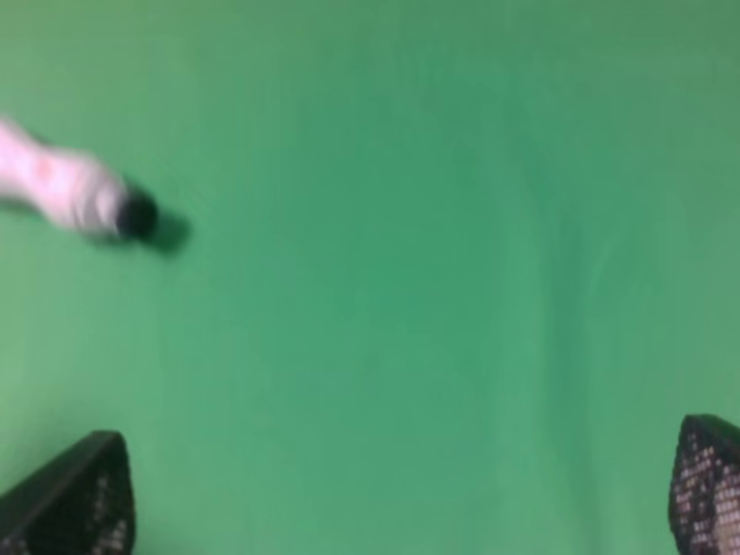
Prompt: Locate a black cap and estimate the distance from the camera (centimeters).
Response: <137, 216>, 39.6 centimetres

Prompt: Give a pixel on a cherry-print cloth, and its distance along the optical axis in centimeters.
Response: I can't tell, because I don't see any cherry-print cloth.

